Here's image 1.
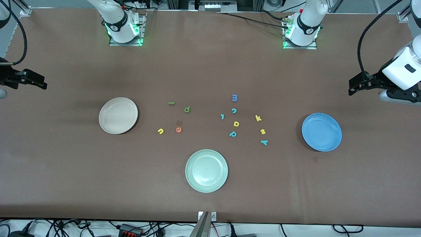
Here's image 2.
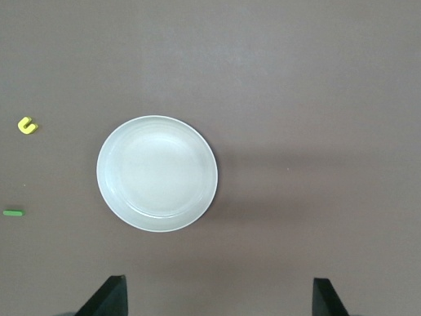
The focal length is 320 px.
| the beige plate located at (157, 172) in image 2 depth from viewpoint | 54.1 cm |
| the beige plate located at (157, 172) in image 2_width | 20.1 cm |
